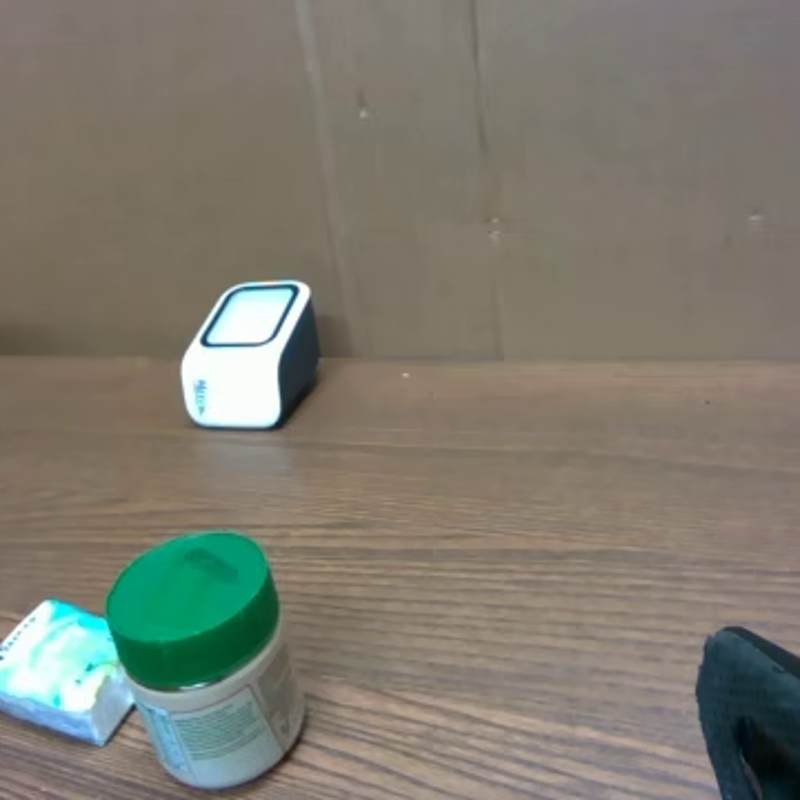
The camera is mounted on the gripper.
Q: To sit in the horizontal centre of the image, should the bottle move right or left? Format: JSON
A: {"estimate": "right"}
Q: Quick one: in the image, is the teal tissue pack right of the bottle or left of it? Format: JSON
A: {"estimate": "left"}
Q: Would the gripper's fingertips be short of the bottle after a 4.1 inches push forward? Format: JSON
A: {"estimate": true}
